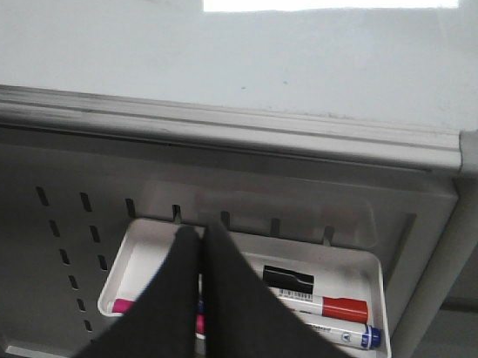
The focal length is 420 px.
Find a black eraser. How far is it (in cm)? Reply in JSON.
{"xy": [275, 277], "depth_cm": 32.4}
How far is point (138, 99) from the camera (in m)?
0.24
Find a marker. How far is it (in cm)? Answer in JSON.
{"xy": [347, 334], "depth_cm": 29.3}
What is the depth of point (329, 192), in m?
0.29
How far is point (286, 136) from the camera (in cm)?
22.1
